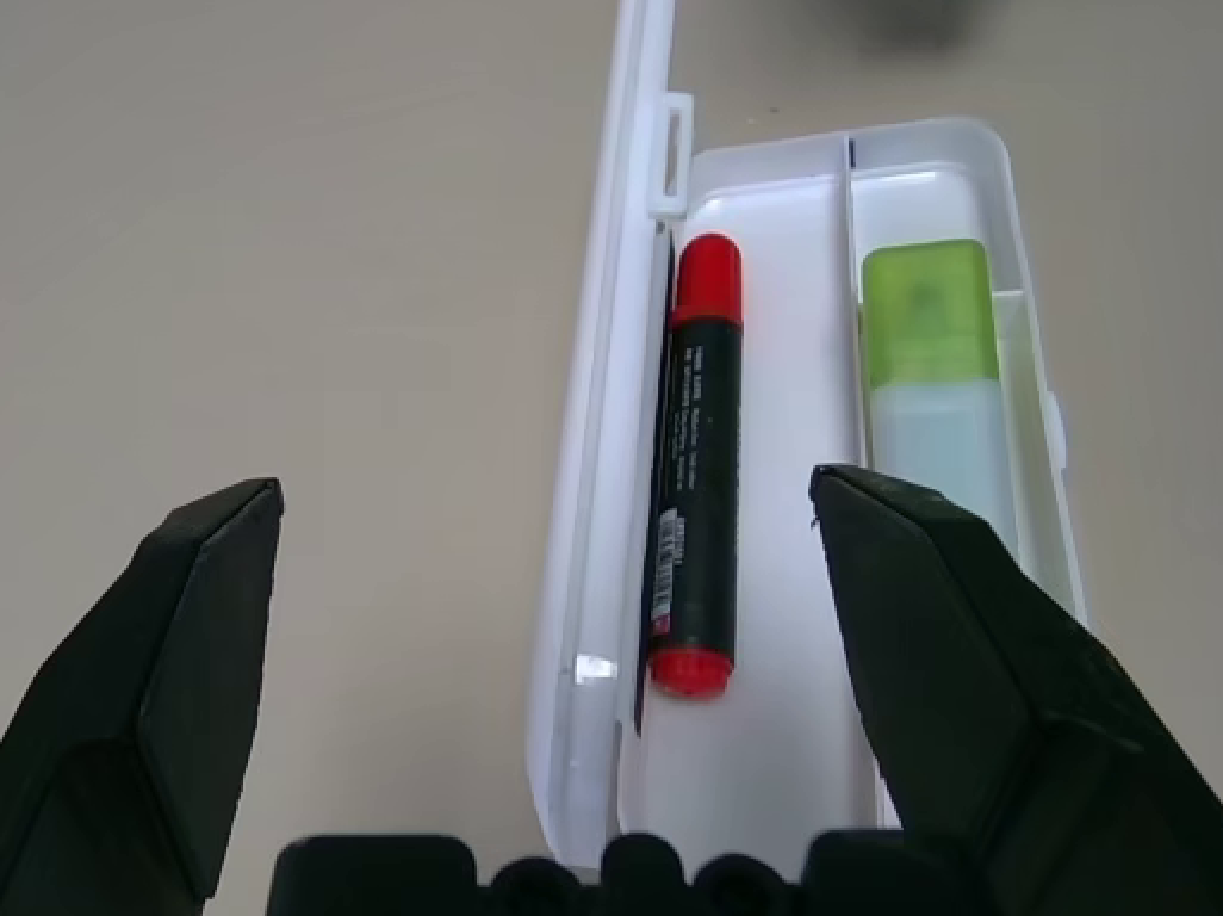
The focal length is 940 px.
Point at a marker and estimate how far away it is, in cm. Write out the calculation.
Pixel: (692, 623)
Opposite edges: (658, 465), (734, 467)
Size in pixels = sqrt((734 - 658)^2 + (467 - 465)^2) = 76 px
Physical size ≈ 1.7 cm
Distance = focal length * physical size / size in pixels = 940 * 1.7 / 76 = 21.0 cm
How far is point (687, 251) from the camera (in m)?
0.252
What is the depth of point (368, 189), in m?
0.331
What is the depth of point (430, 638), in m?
0.229
